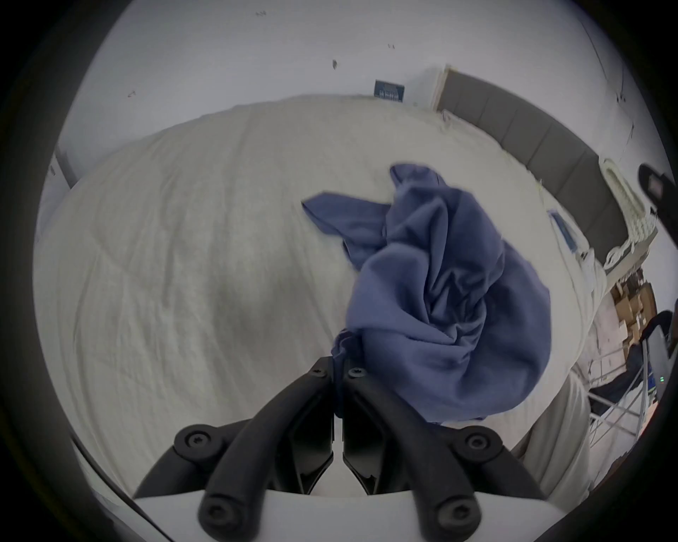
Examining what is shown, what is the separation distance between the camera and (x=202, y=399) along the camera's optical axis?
0.109 metres

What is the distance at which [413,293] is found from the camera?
0.461 feet

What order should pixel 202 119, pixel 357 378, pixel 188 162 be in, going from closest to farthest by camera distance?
1. pixel 357 378
2. pixel 188 162
3. pixel 202 119

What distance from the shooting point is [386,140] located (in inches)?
14.50

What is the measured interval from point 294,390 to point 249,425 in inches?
1.01

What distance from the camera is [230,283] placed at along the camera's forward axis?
6.40 inches

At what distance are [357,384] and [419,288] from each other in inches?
3.52

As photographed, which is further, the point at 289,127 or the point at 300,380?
the point at 289,127

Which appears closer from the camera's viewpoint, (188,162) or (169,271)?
(169,271)

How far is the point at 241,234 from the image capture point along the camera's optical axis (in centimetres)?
19.1

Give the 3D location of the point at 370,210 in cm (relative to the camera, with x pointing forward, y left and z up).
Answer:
(22.8, -3.6, 7.3)

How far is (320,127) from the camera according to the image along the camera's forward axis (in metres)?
0.376

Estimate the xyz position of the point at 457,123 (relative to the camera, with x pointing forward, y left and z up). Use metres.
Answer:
(0.616, -0.512, 0.648)

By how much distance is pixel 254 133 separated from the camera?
0.339m

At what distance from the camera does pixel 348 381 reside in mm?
79

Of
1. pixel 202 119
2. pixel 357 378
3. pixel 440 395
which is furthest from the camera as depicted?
pixel 202 119

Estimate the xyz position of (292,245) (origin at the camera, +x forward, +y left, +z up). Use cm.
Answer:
(19.3, 4.7, 2.6)

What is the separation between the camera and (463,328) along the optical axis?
14.1cm

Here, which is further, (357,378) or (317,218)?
(317,218)

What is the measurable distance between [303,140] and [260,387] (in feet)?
1.285

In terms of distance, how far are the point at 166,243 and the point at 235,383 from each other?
174 millimetres

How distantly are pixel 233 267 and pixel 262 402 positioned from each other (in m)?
0.120

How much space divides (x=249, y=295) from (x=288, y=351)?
58 millimetres
